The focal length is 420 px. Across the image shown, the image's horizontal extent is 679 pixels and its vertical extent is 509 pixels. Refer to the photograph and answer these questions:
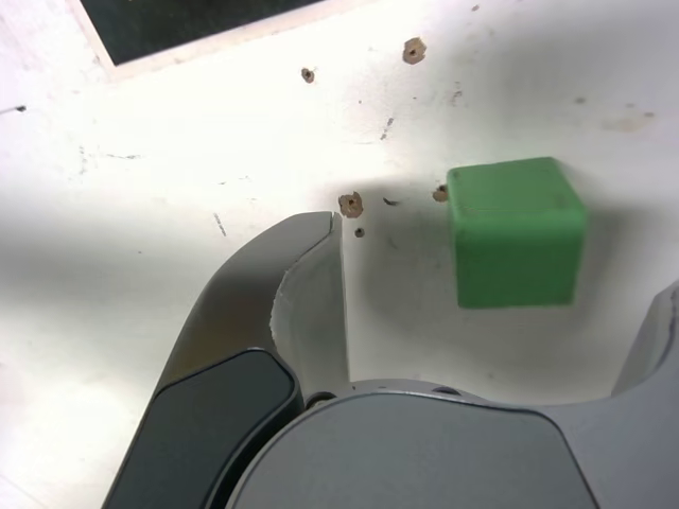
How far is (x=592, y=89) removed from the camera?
0.142m

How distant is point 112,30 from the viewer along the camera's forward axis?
0.496 ft

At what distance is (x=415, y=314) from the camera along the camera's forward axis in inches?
8.45

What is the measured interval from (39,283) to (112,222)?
7.8cm

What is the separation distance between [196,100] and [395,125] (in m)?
0.079

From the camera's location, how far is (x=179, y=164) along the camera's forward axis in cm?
18.1

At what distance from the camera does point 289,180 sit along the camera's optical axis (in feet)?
0.586

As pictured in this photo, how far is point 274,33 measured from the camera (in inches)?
5.71

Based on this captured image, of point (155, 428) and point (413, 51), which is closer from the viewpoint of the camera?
point (155, 428)

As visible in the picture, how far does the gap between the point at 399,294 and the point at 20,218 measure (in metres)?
0.199

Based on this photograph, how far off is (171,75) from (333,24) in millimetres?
66

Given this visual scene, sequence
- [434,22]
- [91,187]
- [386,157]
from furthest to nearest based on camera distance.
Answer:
[91,187]
[386,157]
[434,22]

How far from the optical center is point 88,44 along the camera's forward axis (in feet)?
0.510

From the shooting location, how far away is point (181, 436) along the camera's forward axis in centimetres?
6.2

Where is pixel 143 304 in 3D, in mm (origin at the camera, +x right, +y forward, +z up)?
(-111, 238, -29)

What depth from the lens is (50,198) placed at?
20.1 cm

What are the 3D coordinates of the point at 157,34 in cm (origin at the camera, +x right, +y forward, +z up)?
(-6.5, 15.0, 8.1)

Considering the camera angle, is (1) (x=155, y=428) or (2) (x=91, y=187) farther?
(2) (x=91, y=187)

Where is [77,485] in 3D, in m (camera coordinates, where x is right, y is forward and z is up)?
(-0.262, 0.416, -0.233)

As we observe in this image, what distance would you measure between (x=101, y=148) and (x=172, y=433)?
0.160m

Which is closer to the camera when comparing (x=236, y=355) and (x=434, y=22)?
(x=236, y=355)

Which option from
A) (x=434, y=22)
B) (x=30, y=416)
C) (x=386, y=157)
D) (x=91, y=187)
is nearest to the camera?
(x=434, y=22)
